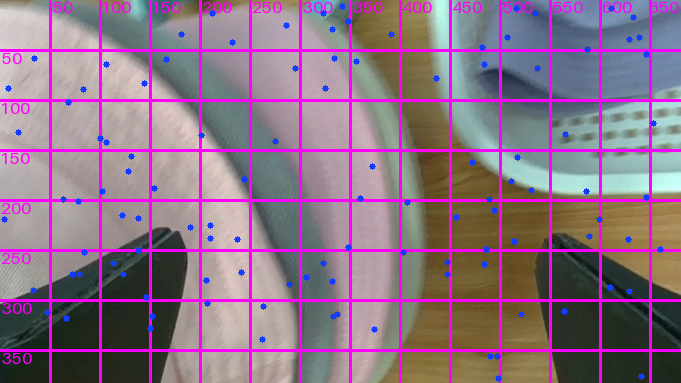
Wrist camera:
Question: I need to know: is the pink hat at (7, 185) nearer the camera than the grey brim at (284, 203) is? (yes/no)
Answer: yes

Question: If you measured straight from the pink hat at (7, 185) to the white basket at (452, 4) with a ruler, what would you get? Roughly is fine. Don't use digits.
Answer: two hundred forty millimetres

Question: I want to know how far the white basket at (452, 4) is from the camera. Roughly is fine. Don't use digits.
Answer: three hundred fifty-five millimetres

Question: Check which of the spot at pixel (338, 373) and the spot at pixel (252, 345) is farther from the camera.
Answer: the spot at pixel (338, 373)

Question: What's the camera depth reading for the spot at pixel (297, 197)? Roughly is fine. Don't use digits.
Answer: two hundred eighty millimetres

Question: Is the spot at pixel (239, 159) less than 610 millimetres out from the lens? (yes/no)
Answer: yes

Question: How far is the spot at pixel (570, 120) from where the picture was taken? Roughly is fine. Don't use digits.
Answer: three hundred ninety-eight millimetres

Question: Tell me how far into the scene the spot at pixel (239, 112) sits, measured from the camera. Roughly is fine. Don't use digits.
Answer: two hundred seventy-seven millimetres

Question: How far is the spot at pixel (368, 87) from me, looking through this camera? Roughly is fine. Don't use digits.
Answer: three hundred eighteen millimetres

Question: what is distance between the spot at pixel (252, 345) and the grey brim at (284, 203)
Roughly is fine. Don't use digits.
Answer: fifty-nine millimetres

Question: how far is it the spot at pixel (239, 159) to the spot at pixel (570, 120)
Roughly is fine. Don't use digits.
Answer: two hundred twenty-eight millimetres

